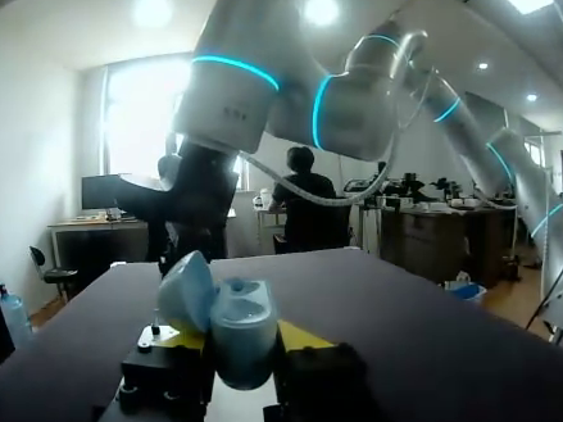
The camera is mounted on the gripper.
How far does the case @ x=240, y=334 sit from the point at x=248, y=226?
about 7.9 ft
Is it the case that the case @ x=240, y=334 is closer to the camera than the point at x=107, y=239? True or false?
true
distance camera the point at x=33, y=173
about 5.0 ft
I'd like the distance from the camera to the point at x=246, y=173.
about 8.9 ft
